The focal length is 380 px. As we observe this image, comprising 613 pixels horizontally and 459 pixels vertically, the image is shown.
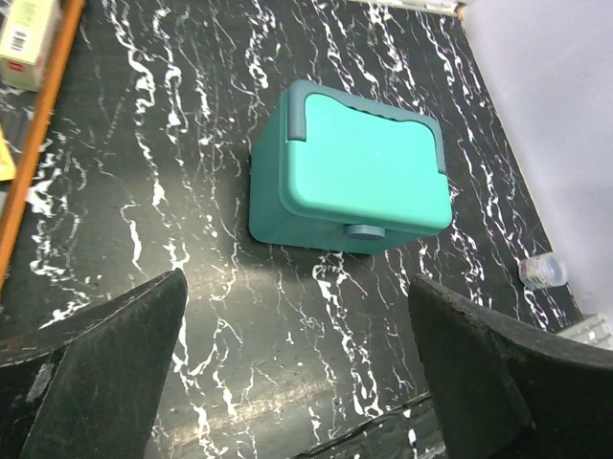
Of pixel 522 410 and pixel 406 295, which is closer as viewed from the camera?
pixel 522 410

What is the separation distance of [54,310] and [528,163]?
877mm

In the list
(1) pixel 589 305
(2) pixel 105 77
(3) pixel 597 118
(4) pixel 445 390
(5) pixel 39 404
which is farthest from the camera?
(1) pixel 589 305

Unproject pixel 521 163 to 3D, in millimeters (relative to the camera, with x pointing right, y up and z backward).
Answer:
(469, 146, -787)

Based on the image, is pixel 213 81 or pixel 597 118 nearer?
pixel 213 81

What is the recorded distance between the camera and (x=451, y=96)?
2.478ft

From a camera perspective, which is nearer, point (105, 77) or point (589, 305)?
point (105, 77)

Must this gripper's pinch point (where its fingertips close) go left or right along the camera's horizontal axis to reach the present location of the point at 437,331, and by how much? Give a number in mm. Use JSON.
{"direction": "right", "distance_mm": 45}

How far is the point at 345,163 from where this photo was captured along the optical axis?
0.394 metres

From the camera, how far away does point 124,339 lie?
0.099m

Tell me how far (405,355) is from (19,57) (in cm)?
59.0

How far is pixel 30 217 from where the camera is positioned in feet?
1.308

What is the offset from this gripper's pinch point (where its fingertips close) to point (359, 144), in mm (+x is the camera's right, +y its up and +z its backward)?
(67, 114, -260)

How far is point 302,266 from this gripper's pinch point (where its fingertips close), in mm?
364

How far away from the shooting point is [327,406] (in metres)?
0.471

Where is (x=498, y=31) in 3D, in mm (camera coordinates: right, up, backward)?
(444, 449, -828)

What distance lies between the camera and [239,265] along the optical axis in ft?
1.568

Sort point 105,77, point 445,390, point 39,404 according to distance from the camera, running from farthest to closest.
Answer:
point 105,77 > point 445,390 > point 39,404

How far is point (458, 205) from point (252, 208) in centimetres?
39.5

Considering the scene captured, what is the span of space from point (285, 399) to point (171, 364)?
142 mm

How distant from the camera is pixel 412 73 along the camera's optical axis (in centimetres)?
72.6

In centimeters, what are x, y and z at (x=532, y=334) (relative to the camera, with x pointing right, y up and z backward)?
(5.3, -2.3, -8.5)

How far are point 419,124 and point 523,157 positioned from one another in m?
0.471

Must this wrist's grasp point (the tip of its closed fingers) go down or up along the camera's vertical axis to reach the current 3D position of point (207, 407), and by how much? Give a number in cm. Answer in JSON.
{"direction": "down", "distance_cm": 17.7}

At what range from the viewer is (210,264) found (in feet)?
1.519

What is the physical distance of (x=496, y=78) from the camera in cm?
84.3

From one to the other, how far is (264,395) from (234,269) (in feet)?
0.512
